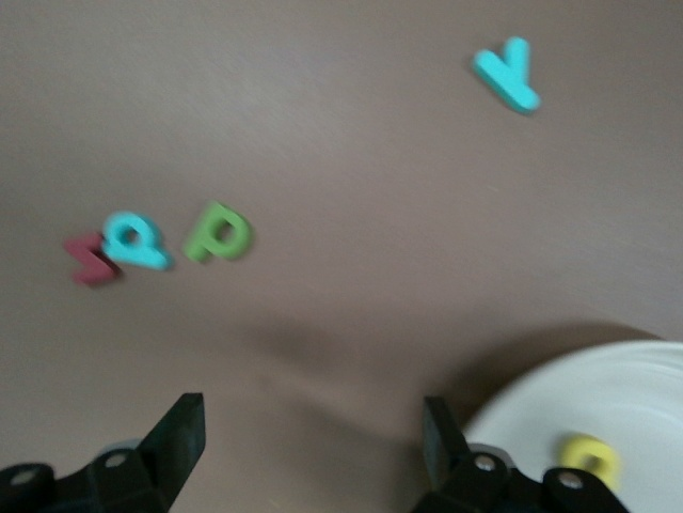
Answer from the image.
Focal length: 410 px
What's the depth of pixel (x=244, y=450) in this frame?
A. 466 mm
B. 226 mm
B.
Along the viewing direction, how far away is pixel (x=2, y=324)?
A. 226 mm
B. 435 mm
A.
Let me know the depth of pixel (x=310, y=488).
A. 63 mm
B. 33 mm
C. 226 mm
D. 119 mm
C.
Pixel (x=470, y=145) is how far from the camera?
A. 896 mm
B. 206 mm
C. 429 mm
B.
